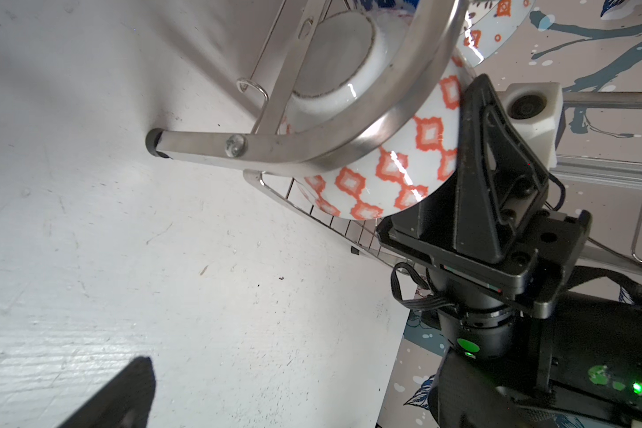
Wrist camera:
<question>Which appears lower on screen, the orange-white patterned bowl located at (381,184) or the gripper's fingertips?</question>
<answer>the gripper's fingertips</answer>
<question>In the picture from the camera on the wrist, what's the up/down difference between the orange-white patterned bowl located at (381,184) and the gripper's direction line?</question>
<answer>3.3 centimetres up</answer>
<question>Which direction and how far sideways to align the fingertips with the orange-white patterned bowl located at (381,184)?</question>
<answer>4.0 centimetres right</answer>
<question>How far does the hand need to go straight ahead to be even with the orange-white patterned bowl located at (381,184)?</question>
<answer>around 6.0 centimetres</answer>
